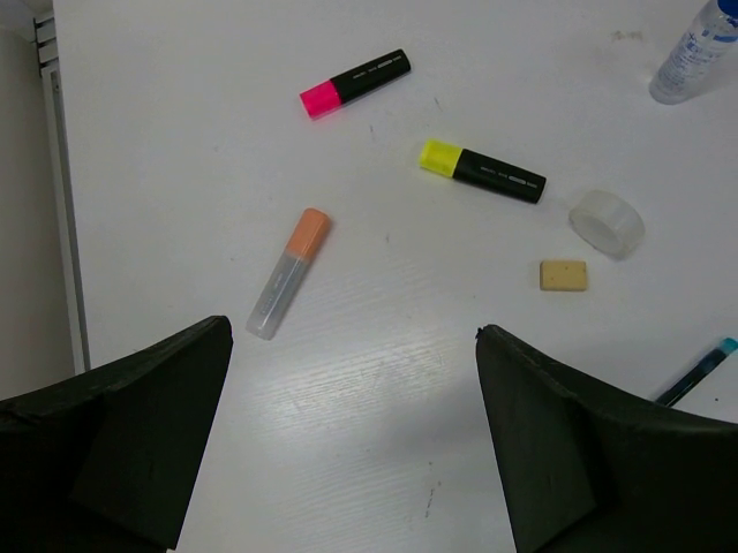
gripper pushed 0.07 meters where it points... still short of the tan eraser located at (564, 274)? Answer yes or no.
Yes
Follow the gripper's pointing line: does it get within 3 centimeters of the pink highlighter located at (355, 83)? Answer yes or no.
No
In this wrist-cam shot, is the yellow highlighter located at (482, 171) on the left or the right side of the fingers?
Right
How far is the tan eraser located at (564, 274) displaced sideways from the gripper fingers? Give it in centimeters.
Right by 15.5 centimeters
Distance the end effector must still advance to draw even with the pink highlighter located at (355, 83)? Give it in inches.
Approx. 12.5 inches
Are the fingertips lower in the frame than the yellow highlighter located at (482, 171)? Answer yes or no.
Yes
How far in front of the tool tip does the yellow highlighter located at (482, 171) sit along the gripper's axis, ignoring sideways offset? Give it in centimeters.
Approx. 22.5 centimeters
